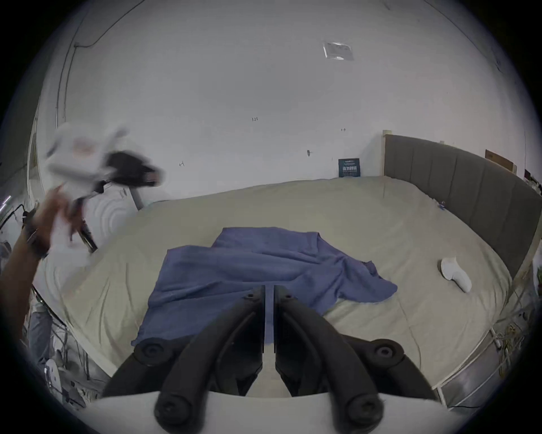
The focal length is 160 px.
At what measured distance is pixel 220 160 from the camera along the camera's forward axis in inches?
43.15

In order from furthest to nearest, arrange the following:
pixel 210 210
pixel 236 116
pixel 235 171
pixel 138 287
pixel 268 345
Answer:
1. pixel 235 171
2. pixel 236 116
3. pixel 210 210
4. pixel 138 287
5. pixel 268 345

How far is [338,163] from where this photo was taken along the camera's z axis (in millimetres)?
1074

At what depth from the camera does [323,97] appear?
0.858m

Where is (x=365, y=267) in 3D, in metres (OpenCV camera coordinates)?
(0.225, 0.118, 0.327)

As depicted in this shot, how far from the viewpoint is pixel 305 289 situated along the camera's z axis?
0.318 meters

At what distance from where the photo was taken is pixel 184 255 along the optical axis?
1.558ft

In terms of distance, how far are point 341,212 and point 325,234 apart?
164 mm

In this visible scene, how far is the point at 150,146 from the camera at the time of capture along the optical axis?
40.63 inches

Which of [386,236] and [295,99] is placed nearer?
[386,236]

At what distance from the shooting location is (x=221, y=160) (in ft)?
3.595

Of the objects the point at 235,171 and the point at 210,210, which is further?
the point at 235,171

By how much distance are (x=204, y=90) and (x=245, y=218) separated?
0.995m

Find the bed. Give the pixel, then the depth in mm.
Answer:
(366, 212), 577 mm

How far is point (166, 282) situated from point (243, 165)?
930 millimetres

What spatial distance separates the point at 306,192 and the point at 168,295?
784 mm

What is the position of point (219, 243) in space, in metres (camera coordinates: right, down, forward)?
(-0.178, 0.090, 0.531)

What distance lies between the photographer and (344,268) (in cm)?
33.3
